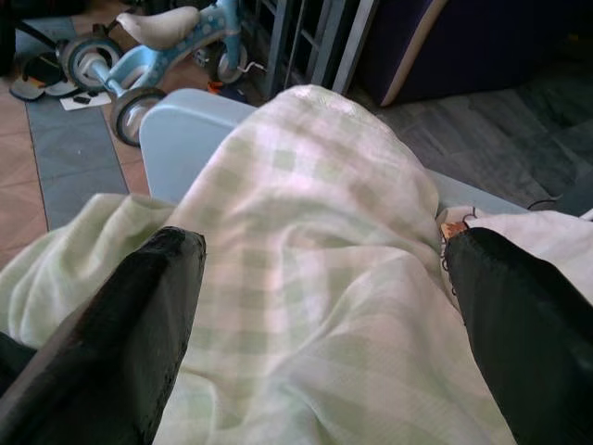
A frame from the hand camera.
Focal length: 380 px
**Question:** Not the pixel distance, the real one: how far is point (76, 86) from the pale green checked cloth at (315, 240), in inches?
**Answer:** Just about 46.3 in.

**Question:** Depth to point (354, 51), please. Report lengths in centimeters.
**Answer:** About 109.9 cm.

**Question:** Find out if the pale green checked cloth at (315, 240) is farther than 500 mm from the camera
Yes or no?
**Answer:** No

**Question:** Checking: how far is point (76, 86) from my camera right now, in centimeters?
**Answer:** The camera is 110.8 cm from point (76, 86).

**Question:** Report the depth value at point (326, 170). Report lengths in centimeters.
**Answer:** I'd say 23.0 cm.

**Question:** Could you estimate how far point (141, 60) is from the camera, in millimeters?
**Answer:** 1064 mm, roughly.

